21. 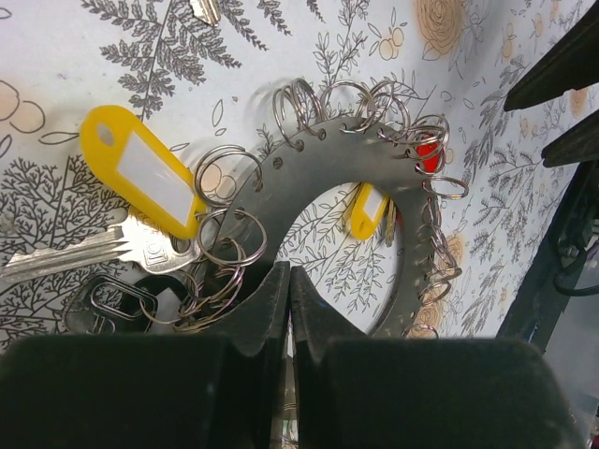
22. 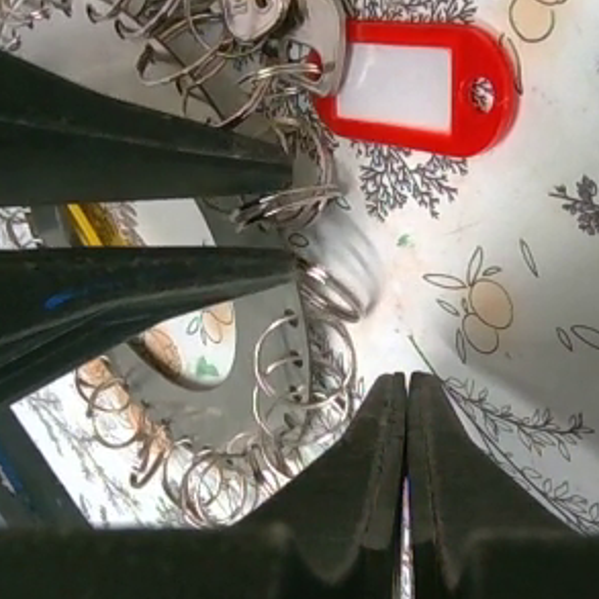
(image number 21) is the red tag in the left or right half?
right
